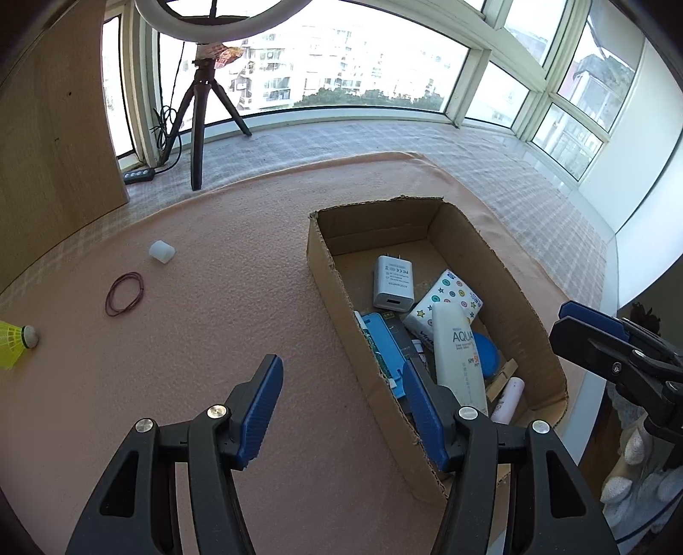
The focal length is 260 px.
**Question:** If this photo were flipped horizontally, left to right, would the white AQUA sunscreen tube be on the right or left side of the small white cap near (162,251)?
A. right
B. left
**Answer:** B

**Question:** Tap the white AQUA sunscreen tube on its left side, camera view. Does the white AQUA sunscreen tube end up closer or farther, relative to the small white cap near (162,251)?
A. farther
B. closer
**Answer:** A

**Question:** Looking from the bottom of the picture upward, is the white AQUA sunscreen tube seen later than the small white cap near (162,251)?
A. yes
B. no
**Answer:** B

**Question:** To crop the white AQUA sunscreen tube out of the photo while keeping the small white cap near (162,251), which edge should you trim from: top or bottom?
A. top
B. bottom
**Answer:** B

